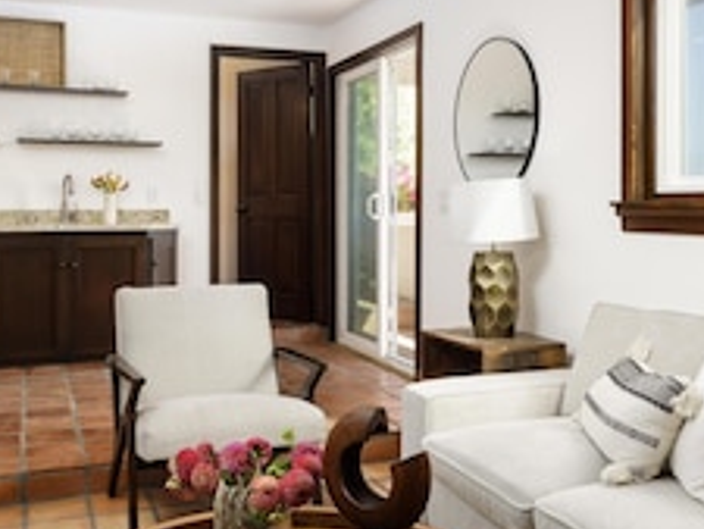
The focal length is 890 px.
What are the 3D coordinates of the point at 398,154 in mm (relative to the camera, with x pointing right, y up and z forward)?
(302, 705, 5647)

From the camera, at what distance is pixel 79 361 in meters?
5.63

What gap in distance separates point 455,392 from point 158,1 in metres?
3.88

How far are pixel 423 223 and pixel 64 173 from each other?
2.68 meters

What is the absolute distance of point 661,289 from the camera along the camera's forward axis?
319 cm

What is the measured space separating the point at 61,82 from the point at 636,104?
413cm

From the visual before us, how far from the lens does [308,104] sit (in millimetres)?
6565

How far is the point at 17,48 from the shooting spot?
5918 millimetres

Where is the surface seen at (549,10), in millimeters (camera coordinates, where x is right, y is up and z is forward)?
(850, 1095, 3786)

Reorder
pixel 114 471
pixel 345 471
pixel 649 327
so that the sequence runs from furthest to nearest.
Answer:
1. pixel 114 471
2. pixel 649 327
3. pixel 345 471

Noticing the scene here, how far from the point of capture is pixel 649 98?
323cm

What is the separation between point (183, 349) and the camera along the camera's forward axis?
3673mm

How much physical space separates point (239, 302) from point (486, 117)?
1.52 metres

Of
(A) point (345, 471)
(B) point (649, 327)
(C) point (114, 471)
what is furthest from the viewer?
(C) point (114, 471)

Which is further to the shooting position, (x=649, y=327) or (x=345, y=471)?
(x=649, y=327)

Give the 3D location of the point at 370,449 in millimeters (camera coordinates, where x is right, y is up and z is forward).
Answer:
(87, -827, 4033)

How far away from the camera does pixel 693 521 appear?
2.12 metres

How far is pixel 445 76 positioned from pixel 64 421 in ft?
8.48

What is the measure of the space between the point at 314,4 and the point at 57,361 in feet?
9.30

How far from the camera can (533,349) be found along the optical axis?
3610mm

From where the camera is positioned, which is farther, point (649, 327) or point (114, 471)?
point (114, 471)

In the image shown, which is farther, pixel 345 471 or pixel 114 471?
pixel 114 471

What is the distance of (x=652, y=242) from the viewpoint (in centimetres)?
323
